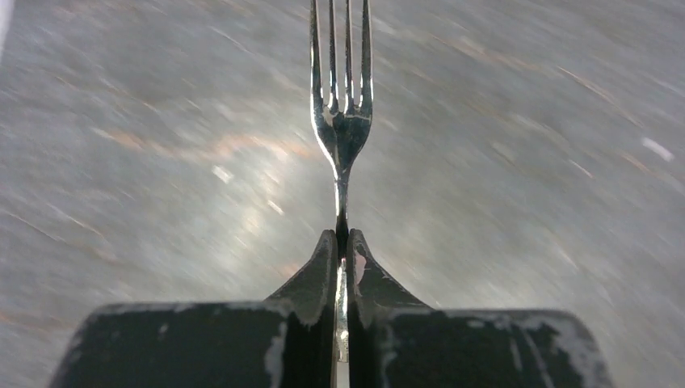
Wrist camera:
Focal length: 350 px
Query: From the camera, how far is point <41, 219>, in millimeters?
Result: 283 millimeters.
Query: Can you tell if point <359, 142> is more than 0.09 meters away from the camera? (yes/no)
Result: Yes.
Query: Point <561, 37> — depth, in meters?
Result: 0.237 meters.
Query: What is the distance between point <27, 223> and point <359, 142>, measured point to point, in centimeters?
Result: 31.0 centimeters.
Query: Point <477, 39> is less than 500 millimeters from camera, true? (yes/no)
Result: Yes.
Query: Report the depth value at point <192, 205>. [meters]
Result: 0.275 meters.
